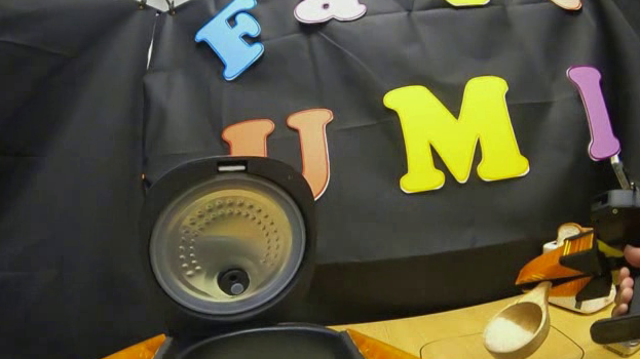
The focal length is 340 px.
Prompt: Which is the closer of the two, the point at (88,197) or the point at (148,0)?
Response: point at (88,197)

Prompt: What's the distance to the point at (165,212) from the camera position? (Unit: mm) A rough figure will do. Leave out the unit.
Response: 319

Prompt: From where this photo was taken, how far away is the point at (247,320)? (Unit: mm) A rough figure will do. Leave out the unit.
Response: 377

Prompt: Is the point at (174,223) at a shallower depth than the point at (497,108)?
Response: Yes

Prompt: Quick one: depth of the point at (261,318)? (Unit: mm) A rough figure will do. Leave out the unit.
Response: 389

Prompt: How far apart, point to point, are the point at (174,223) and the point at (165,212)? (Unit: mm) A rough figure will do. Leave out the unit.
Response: 18

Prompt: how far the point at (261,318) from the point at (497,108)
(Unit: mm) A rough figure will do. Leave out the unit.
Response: 736

